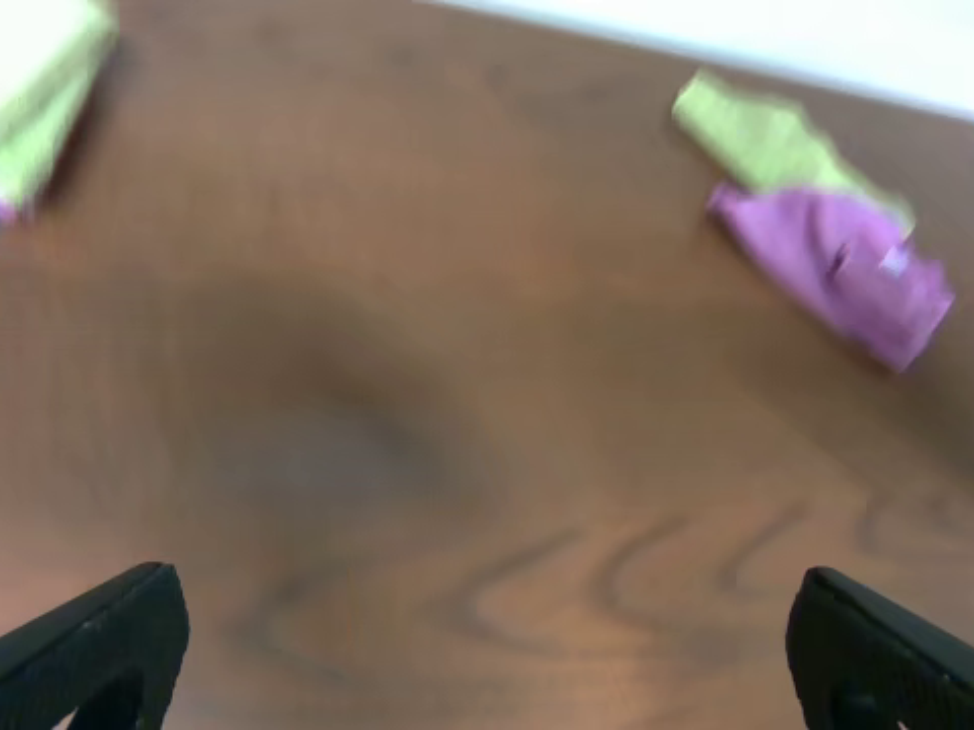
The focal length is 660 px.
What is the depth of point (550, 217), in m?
0.549
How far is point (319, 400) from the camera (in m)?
0.406
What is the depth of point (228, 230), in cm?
44.3
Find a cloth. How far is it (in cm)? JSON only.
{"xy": [822, 240], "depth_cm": 60.4}
